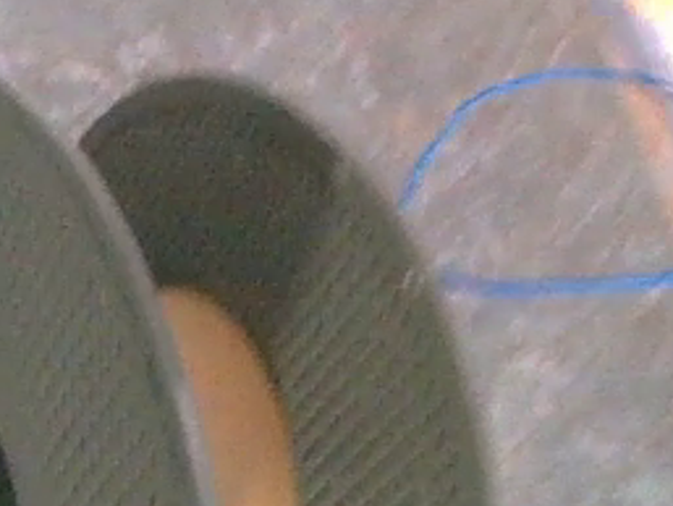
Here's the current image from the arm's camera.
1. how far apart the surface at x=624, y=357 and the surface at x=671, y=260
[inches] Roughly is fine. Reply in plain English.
About 4 in.
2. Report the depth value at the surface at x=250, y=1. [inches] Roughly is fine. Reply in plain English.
It's about 19 in away.
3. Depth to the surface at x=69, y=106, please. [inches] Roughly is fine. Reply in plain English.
Around 15 in.
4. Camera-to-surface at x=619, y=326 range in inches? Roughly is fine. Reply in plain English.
23 in from the camera.
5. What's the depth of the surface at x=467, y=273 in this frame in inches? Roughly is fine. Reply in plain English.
Somewhere near 20 in.
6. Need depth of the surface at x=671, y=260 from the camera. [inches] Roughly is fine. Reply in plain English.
25 in, roughly.
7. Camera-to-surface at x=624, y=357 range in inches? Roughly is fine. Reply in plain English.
Roughly 23 in from the viewpoint.
